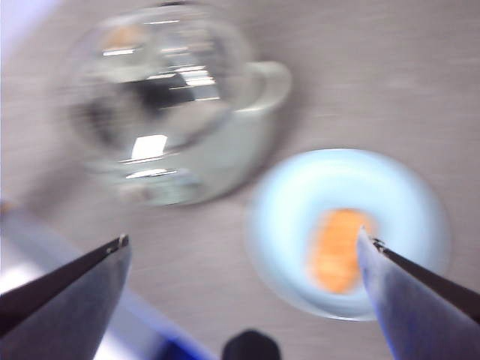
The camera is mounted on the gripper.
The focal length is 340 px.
Operator: Which side of the fingers is the light-blue plate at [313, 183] on, and how far over? I need it in inches.
Robot: right: 3.4
Operator: Give me the range from the camera to the light-blue plate. I need it in inches. Number only.
Robot: 17.0
